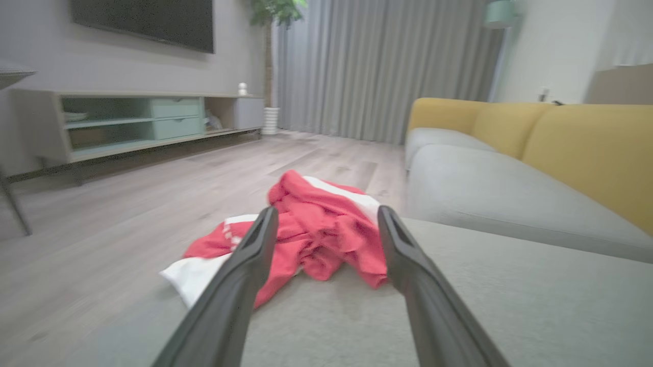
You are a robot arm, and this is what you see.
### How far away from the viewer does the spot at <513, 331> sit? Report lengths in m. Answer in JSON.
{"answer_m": 0.235}

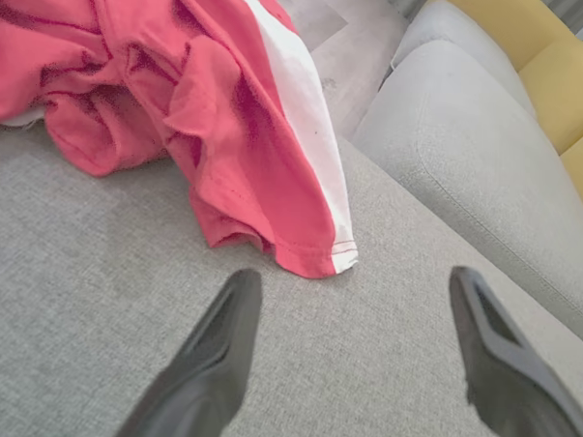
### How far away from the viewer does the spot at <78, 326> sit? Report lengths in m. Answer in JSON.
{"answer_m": 0.172}

